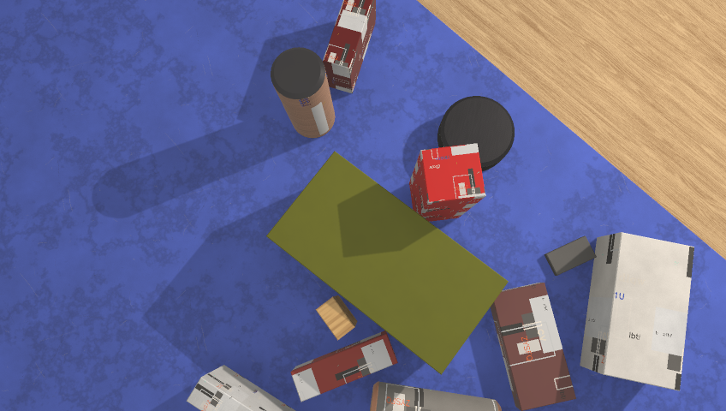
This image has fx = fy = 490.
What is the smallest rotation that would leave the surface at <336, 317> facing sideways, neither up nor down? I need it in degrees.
90
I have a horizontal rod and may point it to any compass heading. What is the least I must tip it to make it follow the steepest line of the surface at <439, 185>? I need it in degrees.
0
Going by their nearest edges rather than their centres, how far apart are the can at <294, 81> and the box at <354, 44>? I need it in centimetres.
2
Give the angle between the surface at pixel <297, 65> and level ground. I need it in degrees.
0
